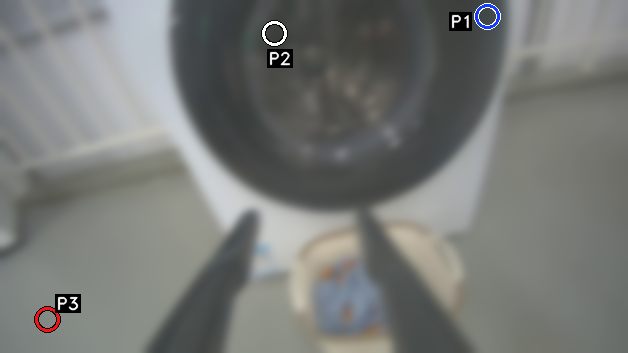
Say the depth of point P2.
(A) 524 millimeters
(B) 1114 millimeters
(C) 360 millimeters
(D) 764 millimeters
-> (C)
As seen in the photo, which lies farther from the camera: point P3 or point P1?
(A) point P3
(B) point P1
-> (A)
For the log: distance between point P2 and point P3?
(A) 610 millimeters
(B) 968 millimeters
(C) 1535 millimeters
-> (B)
